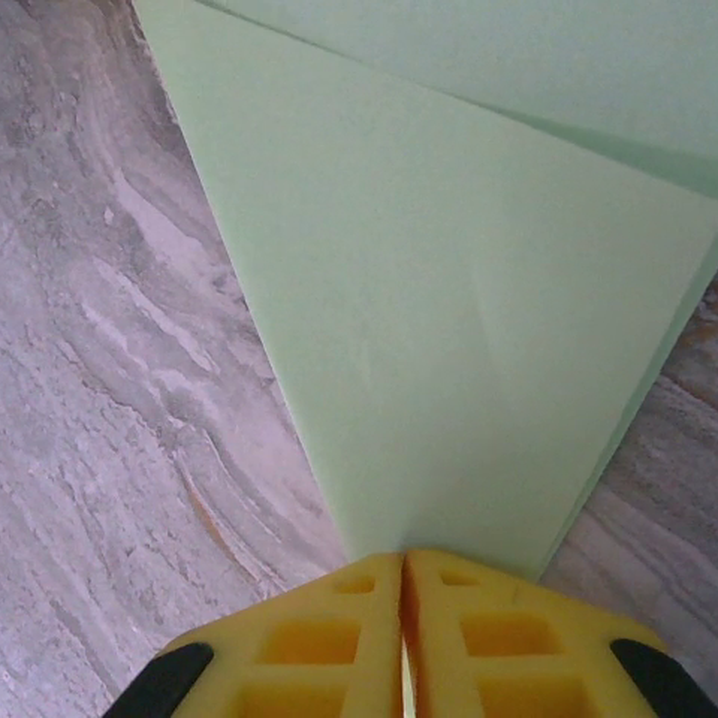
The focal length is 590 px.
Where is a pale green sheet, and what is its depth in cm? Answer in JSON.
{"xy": [468, 284], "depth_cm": 7.6}
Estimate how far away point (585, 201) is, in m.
0.068
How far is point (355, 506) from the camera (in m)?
0.093
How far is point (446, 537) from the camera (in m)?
0.087
